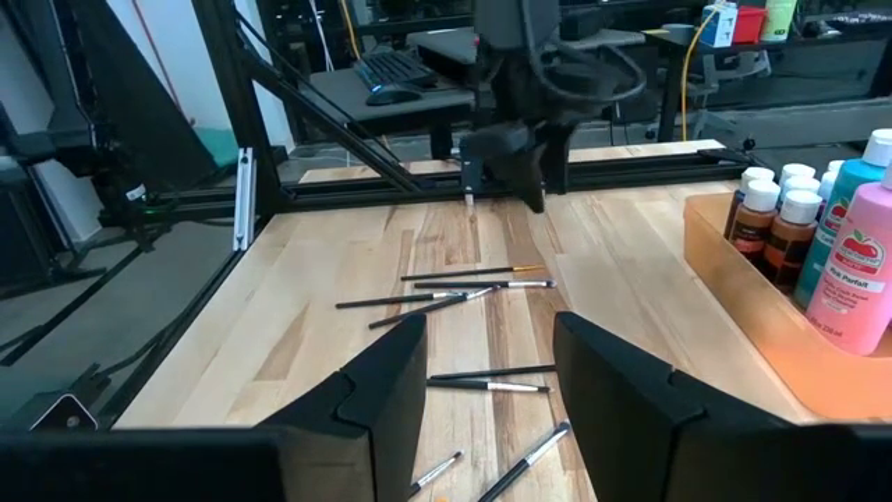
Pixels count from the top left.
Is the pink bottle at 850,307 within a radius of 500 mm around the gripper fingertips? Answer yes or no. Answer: yes
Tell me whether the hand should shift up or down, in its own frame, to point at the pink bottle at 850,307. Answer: down
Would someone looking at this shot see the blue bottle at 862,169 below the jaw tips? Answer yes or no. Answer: no
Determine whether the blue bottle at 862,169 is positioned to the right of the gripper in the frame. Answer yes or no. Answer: yes
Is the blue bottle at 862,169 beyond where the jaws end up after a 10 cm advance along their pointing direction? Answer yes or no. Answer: yes
